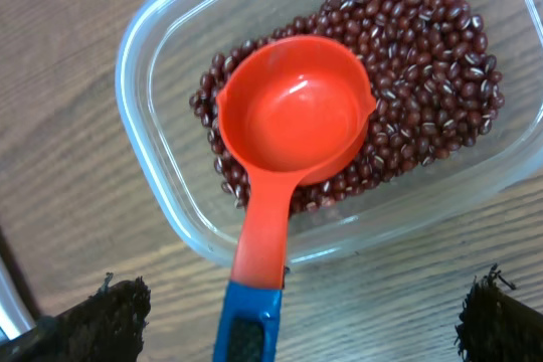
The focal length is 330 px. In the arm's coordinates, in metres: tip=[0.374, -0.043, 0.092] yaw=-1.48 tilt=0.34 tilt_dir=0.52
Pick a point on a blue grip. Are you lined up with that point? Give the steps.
Blue grip: pixel (252, 305)
Going straight down, the gripper lands at: (334, 218)
Error right in the image ~ -0.022 m
Error up in the image ~ -0.012 m
Image right, in the arm's axes = (cos(yaw), sin(yaw)) = (cos(-1.48), sin(-1.48)) = (0.091, -0.996)
Image up, in the arm's axes = (-sin(yaw), cos(yaw)) = (0.996, 0.091)
Move = error right * image right + error up * image up = -0.022 * (0.091, -0.996) + (-0.012) * (0.996, 0.091) = (-0.014, 0.021) m
New position = tip + move = (0.374, -0.043) + (-0.014, 0.021) = (0.360, -0.022) m
Distance to move = sqrt((-0.014)**2 + 0.021**2) = 0.025 m
Lined up (within 0.02 m)? 0.025 >= 0.02, so no
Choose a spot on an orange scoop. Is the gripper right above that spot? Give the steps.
Orange scoop: pixel (297, 104)
Going straight down, the gripper lands at: (334, 218)
Error right in the image ~ -0.016 m
Error up in the image ~ 0.063 m
Image right, in the arm's axes = (cos(yaw), sin(yaw)) = (cos(-1.48), sin(-1.48)) = (0.091, -0.996)
Image up, in the arm's axes = (-sin(yaw), cos(yaw)) = (0.996, 0.091)
Move = error right * image right + error up * image up = -0.016 * (0.091, -0.996) + 0.063 * (0.996, 0.091) = (0.061, 0.022) m
New position = tip + move = (0.374, -0.043) + (0.061, 0.022) = (0.435, -0.021) m
Distance to move = sqrt(0.061**2 + 0.022**2) = 0.065 m
Lined up (within 0.02 m)? 0.065 >= 0.02, so no
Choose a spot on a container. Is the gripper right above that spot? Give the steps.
Container: pixel (181, 29)
Going straight down, the gripper lands at: (334, 218)
Error right in the image ~ -0.093 m
Error up in the image ~ 0.112 m
Image right, in the arm's axes = (cos(yaw), sin(yaw)) = (cos(-1.48), sin(-1.48)) = (0.091, -0.996)
Image up, in the arm's axes = (-sin(yaw), cos(yaw)) = (0.996, 0.091)
Move = error right * image right + error up * image up = -0.093 * (0.091, -0.996) + 0.112 * (0.996, 0.091) = (0.103, 0.103) m
New position = tip + move = (0.374, -0.043) + (0.103, 0.103) = (0.477, 0.060) m
Distance to move = sqrt(0.103**2 + 0.103**2) = 0.146 m
Lined up (within 0.02 m)? 0.146 >= 0.02, so no
